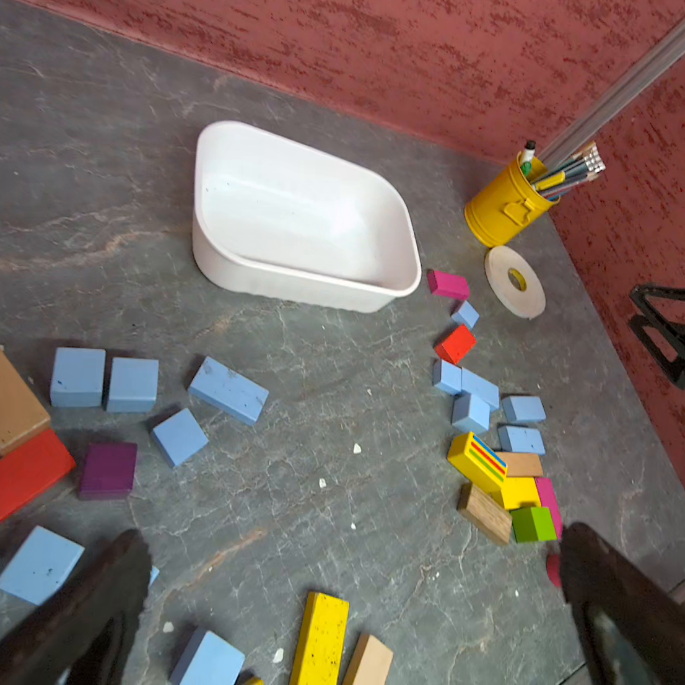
Compared to the wood block seen at (7, 410), which way vertically is the white tub seen at (304, 229) in the image, down or up? Answer: Up
For the wood block seen at (7, 410) to end up at the blue cube seen at (134, 373), does it shift right or left? Answer: Right
To line up with the gripper, should the white tub seen at (304, 229) travel right or left across the picture? Answer: Right
Moving the purple block seen at (109, 466) toward the white tub seen at (304, 229): up or down, as seen in the picture? Answer: Up
The purple block seen at (109, 466) doesn't move, so does the white tub seen at (304, 229) have to travel farther from the camera or closer to the camera to get to it? Answer: Closer
What depth direction, closer to the camera or farther from it, takes the white tub seen at (304, 229) to the blue cube seen at (134, 373)? Answer: Closer
